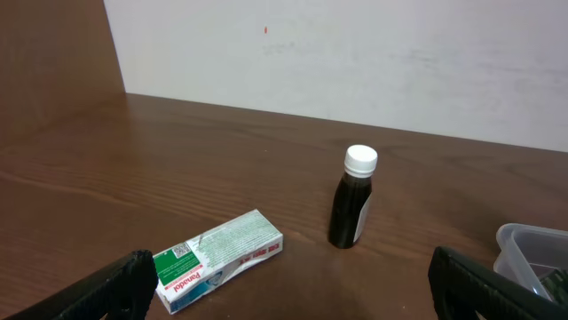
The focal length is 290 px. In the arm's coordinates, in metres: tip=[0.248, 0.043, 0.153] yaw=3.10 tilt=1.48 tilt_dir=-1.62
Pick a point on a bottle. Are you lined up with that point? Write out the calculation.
Bottle: pixel (350, 209)
Where the gripper would land, going straight down: below the image
Offset right in the image: about 0.073 m
Offset up in the image: about 0.160 m
Image right, in the arm's axes = (cos(yaw), sin(yaw)) = (cos(3.10), sin(3.10)) = (-0.999, 0.042)
Image up, in the arm's axes = (-sin(yaw), cos(yaw)) = (-0.042, -0.999)
Move = offset right * image right + offset up * image up = 0.073 * (-0.999, 0.042) + 0.160 * (-0.042, -0.999) = (-0.080, -0.157) m
Target = tip + move = (0.248, 0.043) + (-0.080, -0.157) = (0.168, -0.114) m
Distance to move = sqrt((-0.080)^2 + (-0.157)^2) = 0.176 m
Lined up (within 0.02 m)? 0.176 >= 0.02, so no
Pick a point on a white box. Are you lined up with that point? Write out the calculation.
White box: pixel (200, 263)
Where the gripper would land, going straight down: below the image
Offset right in the image: about -0.067 m
Offset up in the image: about 0.107 m
Image right, in the arm's axes = (cos(yaw), sin(yaw)) = (cos(3.10), sin(3.10)) = (-0.999, 0.042)
Image up, in the arm's axes = (-sin(yaw), cos(yaw)) = (-0.042, -0.999)
Move = offset right * image right + offset up * image up = -0.067 * (-0.999, 0.042) + 0.107 * (-0.042, -0.999) = (0.062, -0.110) m
Target = tip + move = (0.248, 0.043) + (0.062, -0.110) = (0.310, -0.067) m
Distance to move = sqrt(0.062^2 + (-0.110)^2) = 0.126 m
Lined up (within 0.02 m)? 0.126 >= 0.02, so no
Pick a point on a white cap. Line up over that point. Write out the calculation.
White cap: pixel (361, 154)
Where the gripper would land, going straight down: below the image
Offset right in the image: about 0.076 m
Offset up in the image: about 0.173 m
Image right, in the arm's axes = (cos(yaw), sin(yaw)) = (cos(3.10), sin(3.10)) = (-0.999, 0.042)
Image up, in the arm's axes = (-sin(yaw), cos(yaw)) = (-0.042, -0.999)
Move = offset right * image right + offset up * image up = 0.076 * (-0.999, 0.042) + 0.173 * (-0.042, -0.999) = (-0.083, -0.170) m
Target = tip + move = (0.248, 0.043) + (-0.083, -0.170) = (0.165, -0.127) m
Distance to move = sqrt((-0.083)^2 + (-0.170)^2) = 0.189 m
Lined up before moving (within 0.02 m)? 0.189 >= 0.02, so no
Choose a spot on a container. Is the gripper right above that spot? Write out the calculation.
Container: pixel (533, 245)
Where the gripper would land, going straight down: below the image
Offset right in the image: about 0.195 m
Offset up in the image: about 0.088 m
Image right, in the arm's axes = (cos(yaw), sin(yaw)) = (cos(3.10), sin(3.10)) = (-0.999, 0.042)
Image up, in the arm's axes = (-sin(yaw), cos(yaw)) = (-0.042, -0.999)
Move = offset right * image right + offset up * image up = 0.195 * (-0.999, 0.042) + 0.088 * (-0.042, -0.999) = (-0.199, -0.080) m
Target = tip + move = (0.248, 0.043) + (-0.199, -0.080) = (0.049, -0.037) m
Distance to move = sqrt((-0.199)^2 + (-0.080)^2) = 0.214 m
Lined up (within 0.02 m)? 0.214 >= 0.02, so no
